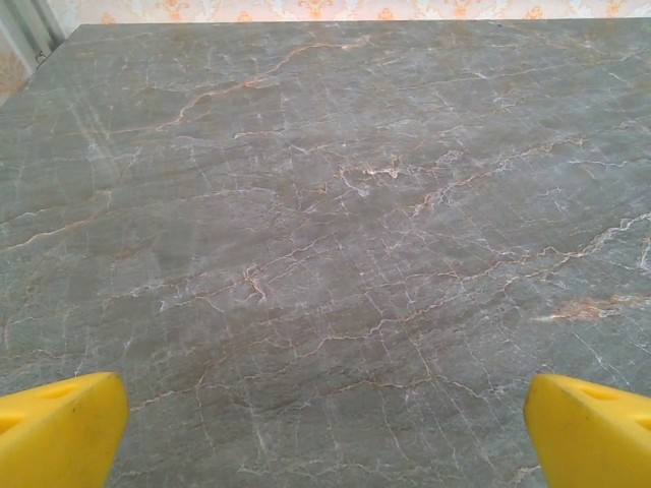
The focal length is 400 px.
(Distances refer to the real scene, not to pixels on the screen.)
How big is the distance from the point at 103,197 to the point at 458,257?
0.209 m

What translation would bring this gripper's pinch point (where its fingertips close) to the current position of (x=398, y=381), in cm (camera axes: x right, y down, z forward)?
(3.1, 2.2, 7.3)

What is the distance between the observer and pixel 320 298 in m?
0.193

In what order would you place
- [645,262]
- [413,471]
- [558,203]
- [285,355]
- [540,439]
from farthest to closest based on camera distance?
[558,203]
[645,262]
[285,355]
[413,471]
[540,439]

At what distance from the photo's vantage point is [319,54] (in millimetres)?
343

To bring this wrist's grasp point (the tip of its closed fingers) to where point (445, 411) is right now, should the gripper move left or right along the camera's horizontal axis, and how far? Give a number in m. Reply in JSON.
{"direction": "right", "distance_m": 0.048}

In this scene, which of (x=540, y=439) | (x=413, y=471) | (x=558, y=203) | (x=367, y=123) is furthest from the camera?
(x=367, y=123)

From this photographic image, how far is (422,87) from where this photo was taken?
0.304 meters

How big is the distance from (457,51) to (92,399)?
0.362 m

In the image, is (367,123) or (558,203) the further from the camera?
(367,123)

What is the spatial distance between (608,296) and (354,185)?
0.462ft

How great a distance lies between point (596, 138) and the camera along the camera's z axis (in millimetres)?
260

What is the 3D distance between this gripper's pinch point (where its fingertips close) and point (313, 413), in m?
0.074

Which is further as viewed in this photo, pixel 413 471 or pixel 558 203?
pixel 558 203

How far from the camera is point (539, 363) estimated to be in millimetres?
169

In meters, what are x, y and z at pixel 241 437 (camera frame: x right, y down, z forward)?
(-0.031, 0.075, 0.155)

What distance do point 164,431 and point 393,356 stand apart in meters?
0.098

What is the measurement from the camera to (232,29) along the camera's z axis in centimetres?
38.0

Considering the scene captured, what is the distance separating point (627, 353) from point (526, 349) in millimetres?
42

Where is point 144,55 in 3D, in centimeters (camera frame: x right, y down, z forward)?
(-15.7, -17.0, 35.5)

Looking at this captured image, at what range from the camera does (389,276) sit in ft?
0.653

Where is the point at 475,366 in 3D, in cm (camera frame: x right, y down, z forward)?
(6.6, 5.2, 16.9)

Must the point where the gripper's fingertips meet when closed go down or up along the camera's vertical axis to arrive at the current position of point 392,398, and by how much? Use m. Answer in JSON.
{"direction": "down", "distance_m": 0.028}

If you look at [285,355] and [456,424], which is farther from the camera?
[285,355]

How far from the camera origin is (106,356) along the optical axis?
0.178 m

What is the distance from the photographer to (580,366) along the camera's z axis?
16.7 centimetres
